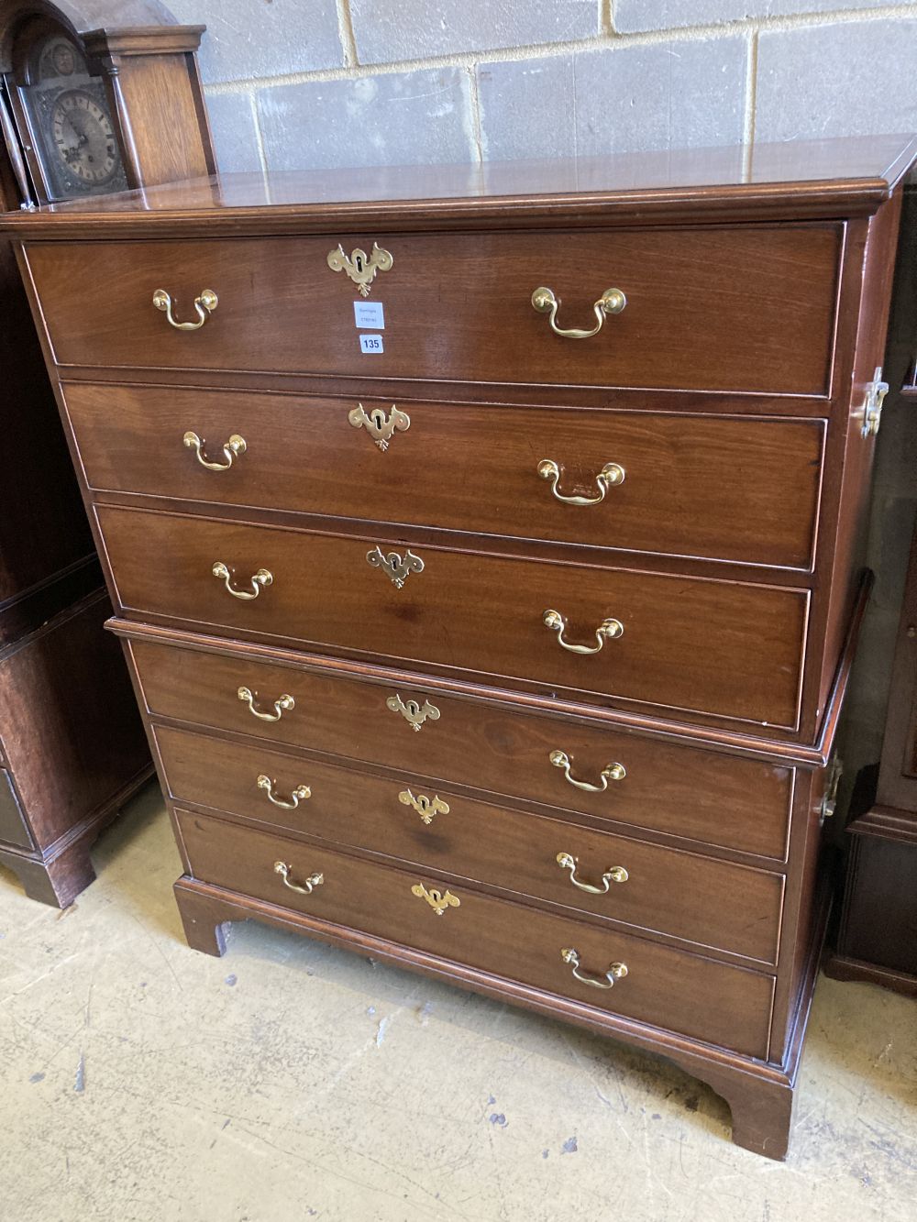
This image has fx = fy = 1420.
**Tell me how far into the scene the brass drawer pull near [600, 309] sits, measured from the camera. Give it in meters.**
approx. 1.754 meters

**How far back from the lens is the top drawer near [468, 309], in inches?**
approx. 72.1 inches

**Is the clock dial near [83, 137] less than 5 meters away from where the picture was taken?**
yes

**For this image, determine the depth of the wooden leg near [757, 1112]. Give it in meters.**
approx. 2.173 meters

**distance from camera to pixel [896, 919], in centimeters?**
approx. 238.2 centimeters

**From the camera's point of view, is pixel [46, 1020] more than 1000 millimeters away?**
yes

